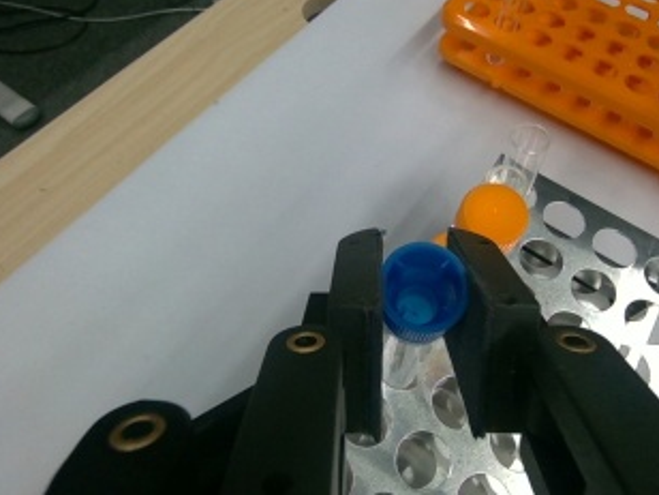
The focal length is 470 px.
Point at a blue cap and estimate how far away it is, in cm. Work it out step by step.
Location: (424, 286)
Edge pixels: (425, 243), (425, 341)
Size in pixels = 341 − 243 = 98 px
Real size ≈ 1.9 cm
Depth = focal length × real size / size in pixels = 470 × 1.9 / 98 = 9.1 cm
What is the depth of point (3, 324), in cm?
24.4
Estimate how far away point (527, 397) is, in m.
0.08
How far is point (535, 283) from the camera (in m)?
0.19
